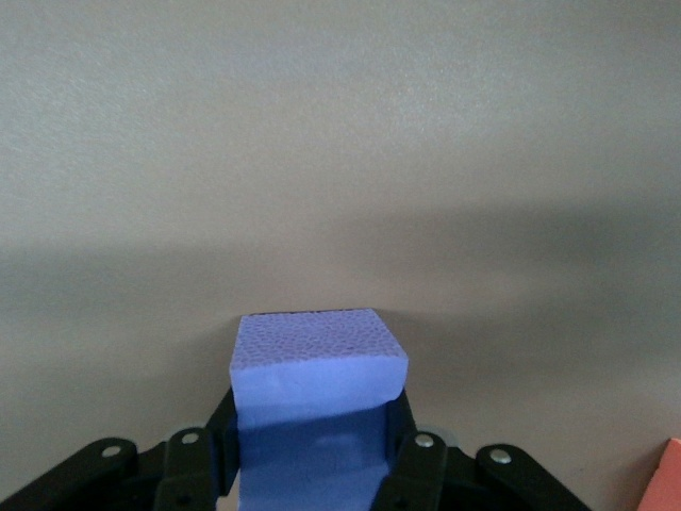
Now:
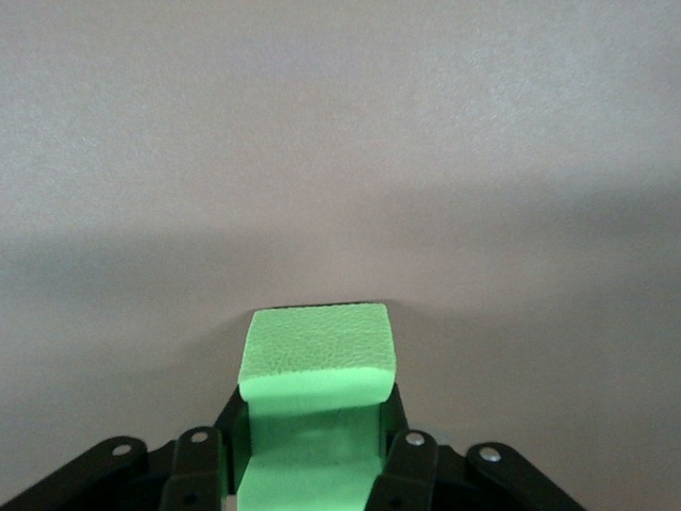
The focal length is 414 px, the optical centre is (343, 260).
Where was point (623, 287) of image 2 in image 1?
[609, 95]
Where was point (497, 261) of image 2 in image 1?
[472, 48]
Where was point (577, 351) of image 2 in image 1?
[557, 170]
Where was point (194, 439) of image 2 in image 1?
on the gripper
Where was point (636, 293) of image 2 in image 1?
[623, 103]
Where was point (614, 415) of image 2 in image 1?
[594, 251]
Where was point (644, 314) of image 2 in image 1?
[630, 130]
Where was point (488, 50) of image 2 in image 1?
out of view
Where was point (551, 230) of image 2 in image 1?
[534, 16]
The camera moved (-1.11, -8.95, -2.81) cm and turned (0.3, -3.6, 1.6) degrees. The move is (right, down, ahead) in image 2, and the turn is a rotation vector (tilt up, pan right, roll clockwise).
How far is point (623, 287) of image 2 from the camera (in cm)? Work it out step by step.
Match in image 1: (609, 95)
Lens distortion: small
With the camera's turn undone = (609, 95) rotated by (-0.3, 3.6, -1.6) degrees = (642, 82)
Disparity in y = 82 - 287 = -205 px
Pixels from centre = 82 - 260 = -178 px
Depth = (focal length · move down - pixels from centre · move ahead) / disparity = (414 · (-8.95) - (-178) · (-2.81)) / (-205) = (-3705.3 - 500.18) / (-205) = -4205.48 / (-205) = 20.5 cm
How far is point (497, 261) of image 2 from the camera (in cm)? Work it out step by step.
Match in image 1: (472, 48)
Lens distortion: small
With the camera's turn undone = (472, 48) rotated by (-0.3, 3.6, -1.6) degrees = (495, 42)
Disparity in y = 42 - 261 = -219 px
Pixels from centre = 42 - 260 = -218 px
Depth = (focal length · move down - pixels from centre · move ahead) / disparity = (414 · (-8.95) - (-218) · (-2.81)) / (-219) = (-3705.3 - 612.58) / (-219) = -4317.88 / (-219) = 19.7 cm
